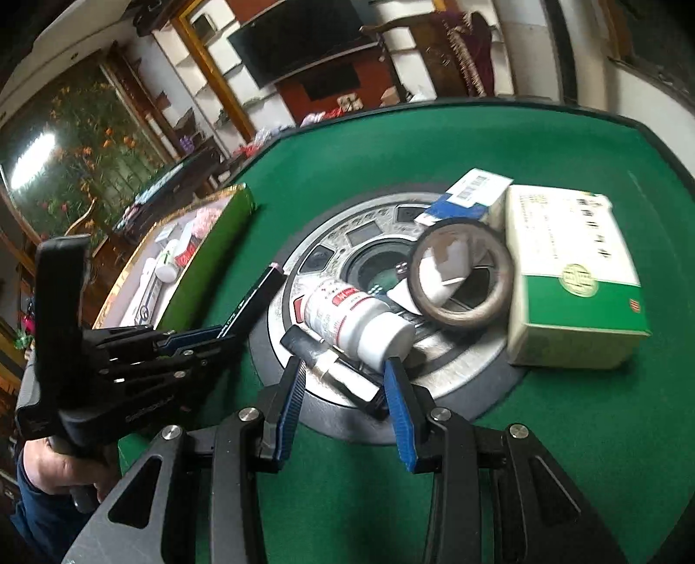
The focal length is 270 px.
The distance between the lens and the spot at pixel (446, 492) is 1.8 inches.
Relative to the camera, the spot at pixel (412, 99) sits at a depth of 57.8 inches.
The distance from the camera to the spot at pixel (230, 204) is 11.8 inches.
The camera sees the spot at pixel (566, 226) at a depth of 4.1 inches.
